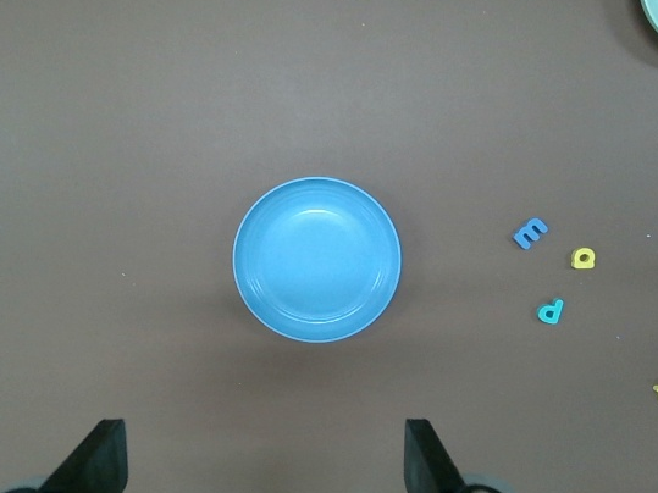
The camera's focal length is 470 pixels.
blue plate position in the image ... (318,260)
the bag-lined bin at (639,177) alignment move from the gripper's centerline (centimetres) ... not found
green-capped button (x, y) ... not in view
